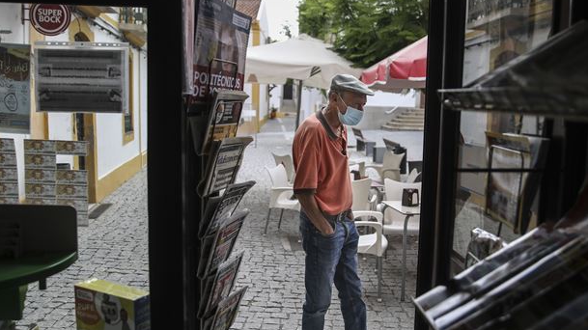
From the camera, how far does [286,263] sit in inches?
256

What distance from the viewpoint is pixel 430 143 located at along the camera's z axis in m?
2.08

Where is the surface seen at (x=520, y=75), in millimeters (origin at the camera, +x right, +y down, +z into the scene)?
(380, -150, 1020)

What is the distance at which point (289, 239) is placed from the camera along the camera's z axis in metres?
7.52

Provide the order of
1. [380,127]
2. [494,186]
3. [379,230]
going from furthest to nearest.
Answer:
1. [380,127]
2. [379,230]
3. [494,186]

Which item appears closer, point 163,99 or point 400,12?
point 163,99

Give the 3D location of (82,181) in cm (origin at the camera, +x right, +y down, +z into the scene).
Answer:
(-85, 7, 252)

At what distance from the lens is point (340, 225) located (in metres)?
3.75

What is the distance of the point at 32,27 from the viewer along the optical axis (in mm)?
2297

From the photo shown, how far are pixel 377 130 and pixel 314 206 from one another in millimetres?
26421

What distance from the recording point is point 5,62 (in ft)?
7.87

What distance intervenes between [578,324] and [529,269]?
0.84ft

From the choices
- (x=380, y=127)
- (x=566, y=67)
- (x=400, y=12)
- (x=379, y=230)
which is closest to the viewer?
(x=566, y=67)

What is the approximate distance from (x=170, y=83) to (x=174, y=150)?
0.24m

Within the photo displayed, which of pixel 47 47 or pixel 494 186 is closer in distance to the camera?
pixel 494 186

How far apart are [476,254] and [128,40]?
5.11 feet

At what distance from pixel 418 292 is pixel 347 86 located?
2.12 m

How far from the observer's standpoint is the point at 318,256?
3.69 metres

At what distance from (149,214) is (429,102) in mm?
1116

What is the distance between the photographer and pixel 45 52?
2400 mm

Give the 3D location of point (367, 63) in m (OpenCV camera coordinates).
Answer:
(1.15, -1.60, 9.68)

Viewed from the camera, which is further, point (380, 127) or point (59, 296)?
point (380, 127)

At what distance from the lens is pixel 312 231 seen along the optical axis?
147 inches
